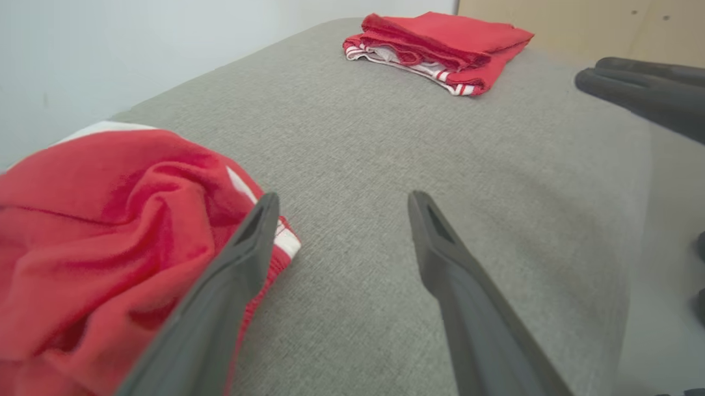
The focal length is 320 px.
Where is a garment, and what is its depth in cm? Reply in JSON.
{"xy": [453, 48], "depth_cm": 31.6}
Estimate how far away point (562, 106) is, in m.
0.31
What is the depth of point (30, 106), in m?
0.40
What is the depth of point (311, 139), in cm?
26.1
